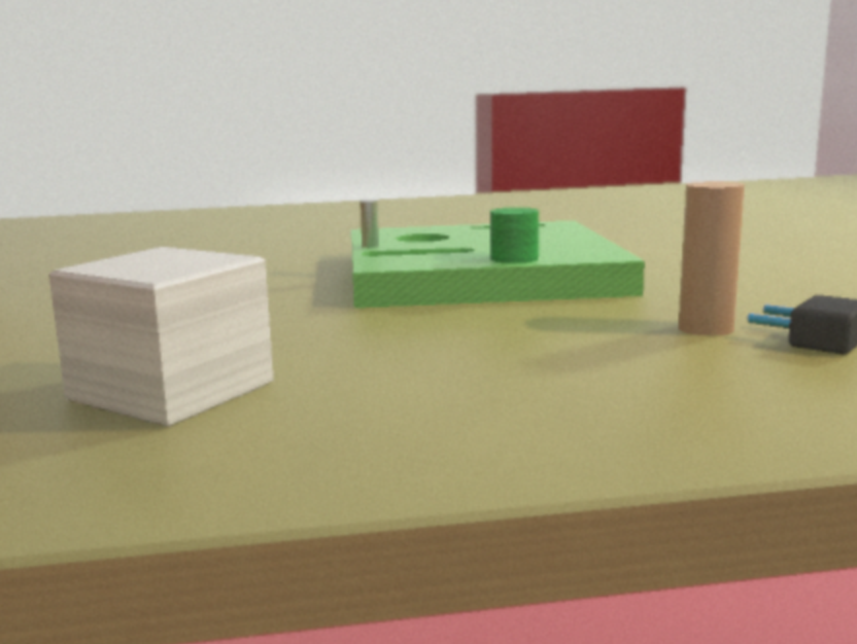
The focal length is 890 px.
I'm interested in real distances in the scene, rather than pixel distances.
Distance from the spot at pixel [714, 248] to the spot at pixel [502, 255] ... 4 inches
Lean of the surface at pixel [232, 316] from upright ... 0°
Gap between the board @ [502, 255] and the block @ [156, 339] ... 4 inches
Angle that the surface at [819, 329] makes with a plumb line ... 1°
